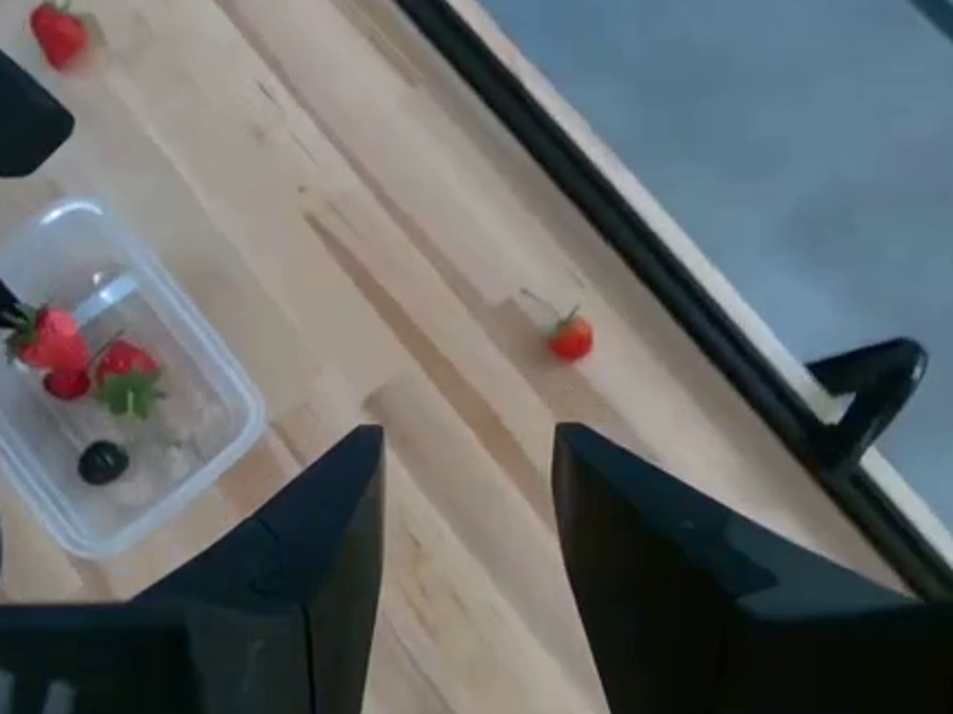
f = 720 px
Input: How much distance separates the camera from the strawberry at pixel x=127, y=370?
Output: 39.4 centimetres
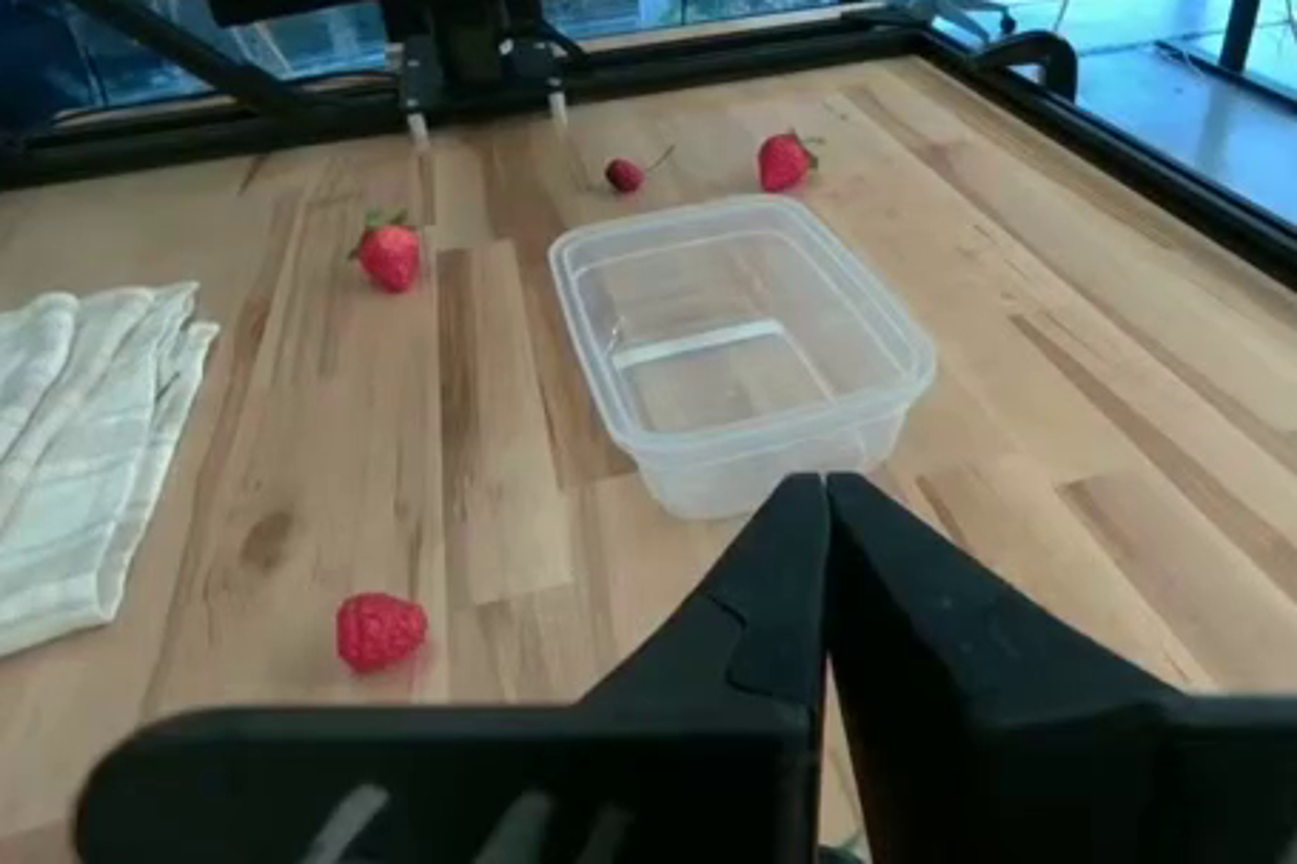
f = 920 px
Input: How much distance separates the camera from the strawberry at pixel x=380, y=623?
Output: 29.2 centimetres
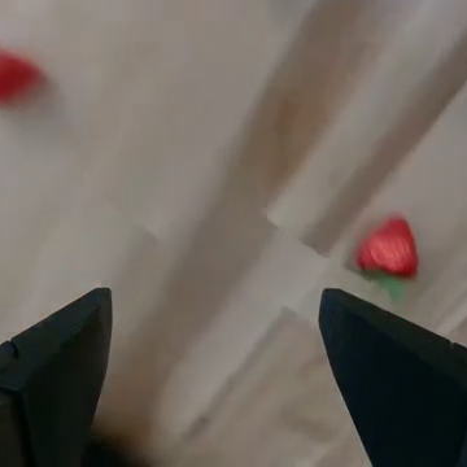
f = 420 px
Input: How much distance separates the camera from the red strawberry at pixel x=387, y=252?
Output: 22.1 centimetres
